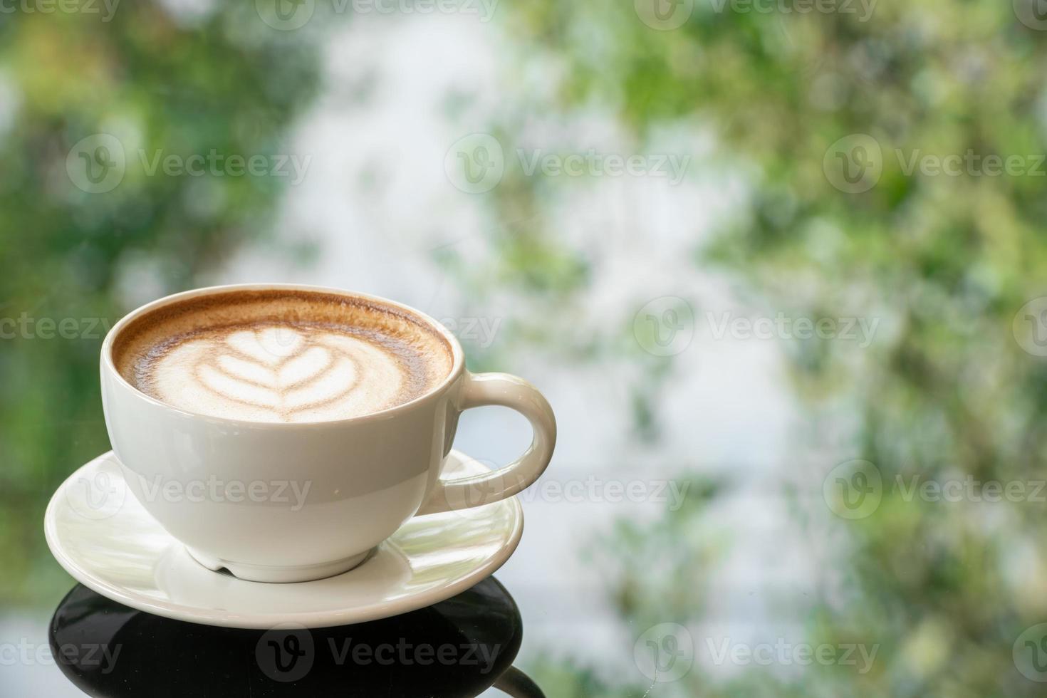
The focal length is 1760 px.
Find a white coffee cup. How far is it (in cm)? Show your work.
Pixel: (308, 466)
Edge pixels: (126, 475), (550, 453)
Span in pixels = sqrt((550 - 126)^2 + (475 - 453)^2) = 425 px
Physical span: about 12.6 cm
Depth = focal length * physical span / span in pixels = 1760 * 12.6 / 425 = 52.2 cm
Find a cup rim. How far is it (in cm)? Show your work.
Pixel: (284, 287)
Edge pixels: (102, 343), (463, 359)
Span in pixels = sqrt((463 - 102)^2 + (359 - 343)^2) = 361 px
Physical span: about 11.5 cm
Depth = focal length * physical span / span in pixels = 1760 * 11.5 / 361 = 56.1 cm
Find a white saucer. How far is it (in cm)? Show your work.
Pixel: (236, 602)
Edge pixels: (53, 552), (501, 564)
Span in pixels = sqrt((501 - 53)^2 + (564 - 552)^2) = 448 px
Physical span: about 13.8 cm
Depth = focal length * physical span / span in pixels = 1760 * 13.8 / 448 = 54.2 cm
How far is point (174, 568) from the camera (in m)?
0.542
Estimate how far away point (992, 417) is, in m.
0.738
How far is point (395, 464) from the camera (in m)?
0.530
